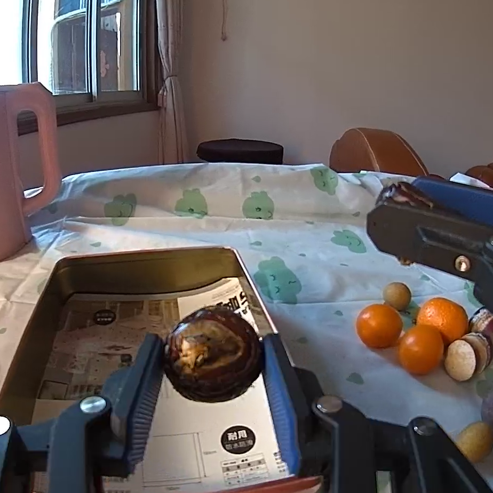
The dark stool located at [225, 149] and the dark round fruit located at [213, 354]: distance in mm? 2059 millimetres
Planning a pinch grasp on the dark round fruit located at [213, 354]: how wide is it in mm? 33 millimetres
